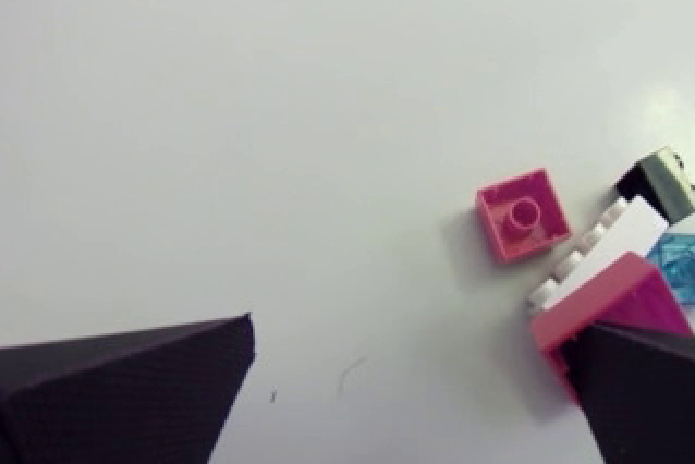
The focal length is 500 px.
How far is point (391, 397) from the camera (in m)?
0.204
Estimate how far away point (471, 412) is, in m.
0.200
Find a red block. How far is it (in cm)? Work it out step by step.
Pixel: (517, 203)
Edge pixels: (508, 180), (535, 252)
Size in pixels = √((535 - 508)² + (252 - 180)²) = 77 px
Real size ≈ 3.3 cm
Depth = focal length · real size / size in pixels = 500 · 3.3 / 77 = 21.4 cm
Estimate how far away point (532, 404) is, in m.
0.199
